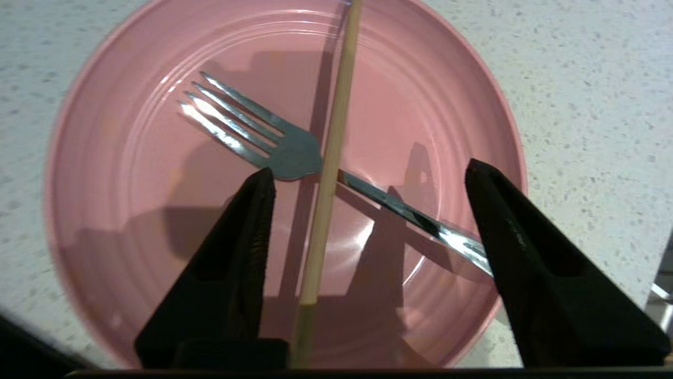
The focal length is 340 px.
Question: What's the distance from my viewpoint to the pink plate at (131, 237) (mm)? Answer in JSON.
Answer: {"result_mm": 146}

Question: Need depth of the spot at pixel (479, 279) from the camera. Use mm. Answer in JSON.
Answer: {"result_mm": 153}

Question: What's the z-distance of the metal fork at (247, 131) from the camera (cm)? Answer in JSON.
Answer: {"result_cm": 16.3}

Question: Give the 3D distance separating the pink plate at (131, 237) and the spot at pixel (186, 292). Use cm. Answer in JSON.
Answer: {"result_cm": 8.8}

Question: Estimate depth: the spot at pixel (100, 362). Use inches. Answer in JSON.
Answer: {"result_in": 5.7}

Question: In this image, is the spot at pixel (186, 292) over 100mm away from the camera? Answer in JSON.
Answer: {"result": false}

